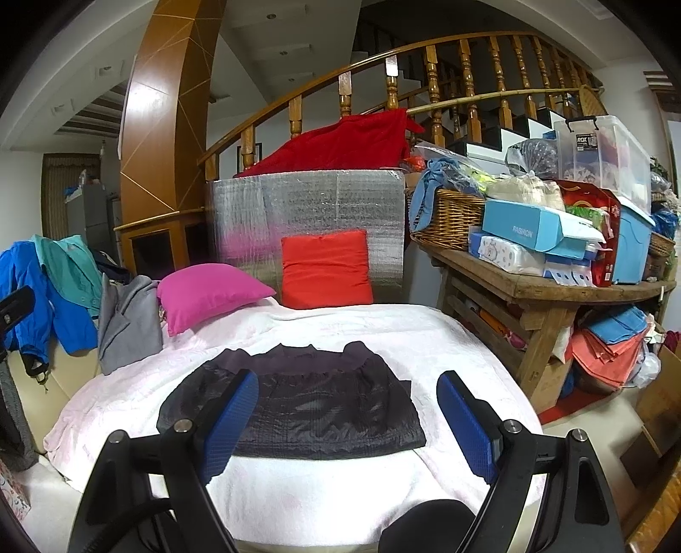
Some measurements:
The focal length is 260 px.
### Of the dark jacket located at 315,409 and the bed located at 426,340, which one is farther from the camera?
the bed

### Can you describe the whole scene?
This is an indoor room where a dark garment is laid out on a wide, white-covered surface, with two bright cushions behind it. Clothes are piled on the left, and a rough wooden table on the right is crowded with boxes, bags and a basket. A curved staircase with a wooden railing rises in the background.

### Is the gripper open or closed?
The gripper is open, with a wide gap between its blue-padded fingers.

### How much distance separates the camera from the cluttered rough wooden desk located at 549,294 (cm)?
50.4cm

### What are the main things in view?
Cushions, dark garment, white cover, cluttered wooden table, wicker basket, boxes, clothes, staircase railing.

